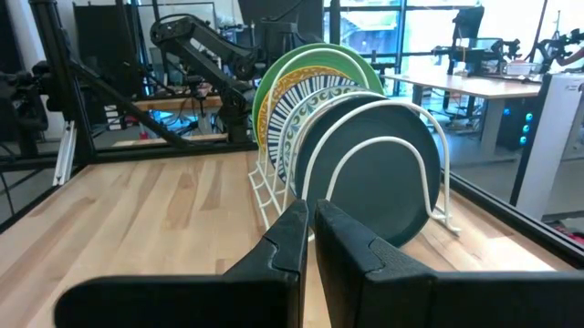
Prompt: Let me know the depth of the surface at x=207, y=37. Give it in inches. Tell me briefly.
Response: From the viewpoint of this photo, the surface at x=207, y=37 is 27.2in away.

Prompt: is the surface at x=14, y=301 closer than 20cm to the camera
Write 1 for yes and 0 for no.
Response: 0

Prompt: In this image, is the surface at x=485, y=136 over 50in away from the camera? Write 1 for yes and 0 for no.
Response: 1

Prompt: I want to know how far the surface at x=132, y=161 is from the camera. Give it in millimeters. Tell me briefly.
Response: The surface at x=132, y=161 appears at a camera distance of 702mm.

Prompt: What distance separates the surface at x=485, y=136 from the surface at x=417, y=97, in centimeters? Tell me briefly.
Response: The Euclidean distance from the surface at x=485, y=136 to the surface at x=417, y=97 measures 119.0cm.

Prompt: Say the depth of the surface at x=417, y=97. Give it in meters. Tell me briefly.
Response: The estimated depth of the surface at x=417, y=97 from the camera is 3.695m.

